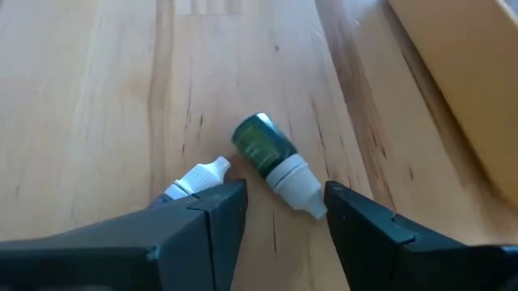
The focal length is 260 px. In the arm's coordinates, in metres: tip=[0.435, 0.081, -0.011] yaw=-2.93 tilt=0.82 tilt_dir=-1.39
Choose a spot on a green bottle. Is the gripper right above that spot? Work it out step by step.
Green bottle: pixel (273, 162)
Spot straight below the gripper: (289, 190)
Offset right in the picture: about -0.008 m
Offset up in the picture: about 0.006 m
Picture right, in the arm's axes = (cos(yaw), sin(yaw)) = (cos(-2.93), sin(-2.93)) = (-0.978, -0.210)
Picture up, in the arm's axes = (-sin(yaw), cos(yaw)) = (0.210, -0.978)
Move = offset right * picture right + offset up * picture up = -0.008 * (-0.978, -0.210) + 0.006 * (0.210, -0.978) = (0.009, -0.004) m
Goal = tip + move = (0.435, 0.081) + (0.009, -0.004) = (0.444, 0.077) m
Distance to move = sqrt(0.009^2 + (-0.004)^2) = 0.010 m
Lined up (within 0.02 m)? 0.010 < 0.02, so yes
